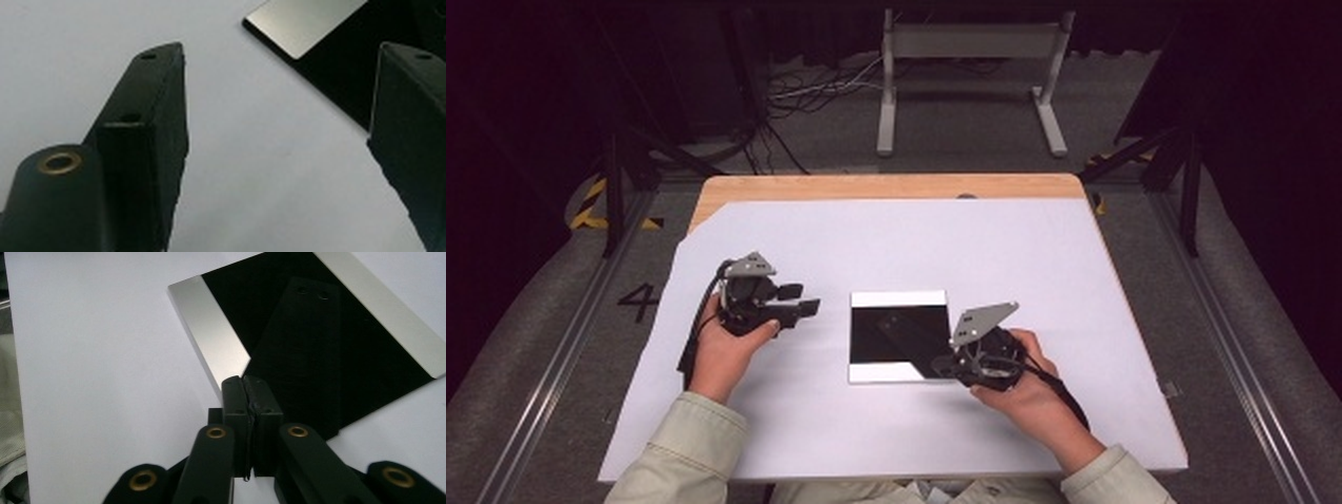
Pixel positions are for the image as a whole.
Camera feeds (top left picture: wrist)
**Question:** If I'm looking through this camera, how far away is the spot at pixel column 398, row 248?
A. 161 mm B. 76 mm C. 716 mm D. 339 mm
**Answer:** A

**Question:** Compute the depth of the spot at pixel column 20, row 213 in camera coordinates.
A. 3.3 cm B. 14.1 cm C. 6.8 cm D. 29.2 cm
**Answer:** C

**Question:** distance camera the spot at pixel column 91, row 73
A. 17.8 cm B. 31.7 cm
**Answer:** A

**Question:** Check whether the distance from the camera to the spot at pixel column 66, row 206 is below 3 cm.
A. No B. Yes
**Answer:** A

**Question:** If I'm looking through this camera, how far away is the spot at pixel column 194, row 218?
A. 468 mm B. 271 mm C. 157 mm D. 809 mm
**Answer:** C

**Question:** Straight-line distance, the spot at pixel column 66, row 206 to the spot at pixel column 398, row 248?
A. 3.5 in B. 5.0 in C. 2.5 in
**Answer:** B

